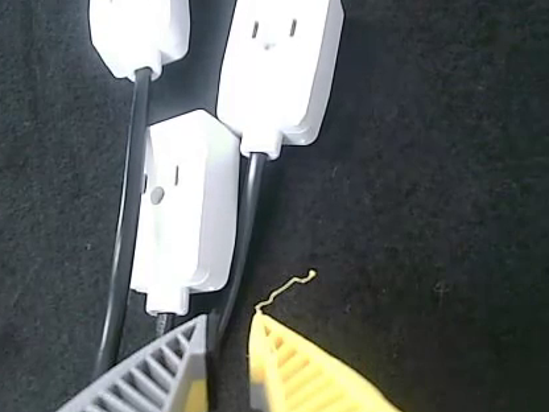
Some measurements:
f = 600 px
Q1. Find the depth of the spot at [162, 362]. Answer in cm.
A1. 11 centimetres

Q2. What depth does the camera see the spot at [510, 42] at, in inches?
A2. 7 inches

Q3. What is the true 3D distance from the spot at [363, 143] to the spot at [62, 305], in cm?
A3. 10 centimetres

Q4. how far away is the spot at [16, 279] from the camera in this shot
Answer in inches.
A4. 8 inches

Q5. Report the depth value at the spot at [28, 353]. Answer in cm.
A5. 18 centimetres

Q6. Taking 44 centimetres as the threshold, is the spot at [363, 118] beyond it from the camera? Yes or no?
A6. no

